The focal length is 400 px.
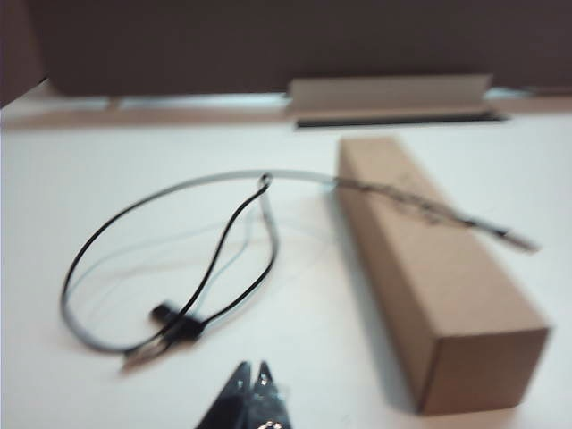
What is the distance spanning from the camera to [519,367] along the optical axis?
9.33 inches

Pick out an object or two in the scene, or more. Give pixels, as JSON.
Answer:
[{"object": "charging cable", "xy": [162, 269]}]

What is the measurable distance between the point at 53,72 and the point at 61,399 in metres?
0.651

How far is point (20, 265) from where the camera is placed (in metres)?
0.372

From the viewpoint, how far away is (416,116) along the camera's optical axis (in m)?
0.737

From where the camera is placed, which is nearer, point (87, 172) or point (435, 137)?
point (87, 172)

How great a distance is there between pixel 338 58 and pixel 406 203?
0.487m

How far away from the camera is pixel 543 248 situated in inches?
15.75

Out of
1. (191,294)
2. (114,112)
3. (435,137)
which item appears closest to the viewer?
(191,294)

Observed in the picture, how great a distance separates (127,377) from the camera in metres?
0.274

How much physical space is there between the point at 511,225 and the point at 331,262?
20.6cm

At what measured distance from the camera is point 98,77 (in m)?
0.729

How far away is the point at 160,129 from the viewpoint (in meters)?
0.676

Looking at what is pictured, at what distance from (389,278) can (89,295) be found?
24.4 centimetres

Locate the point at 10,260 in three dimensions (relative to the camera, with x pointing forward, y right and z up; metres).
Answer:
(0.379, -0.264, -0.042)

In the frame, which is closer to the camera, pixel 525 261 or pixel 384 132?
pixel 525 261

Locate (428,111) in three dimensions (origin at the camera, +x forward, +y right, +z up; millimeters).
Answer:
(762, 252, 195)

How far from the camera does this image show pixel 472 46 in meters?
0.750
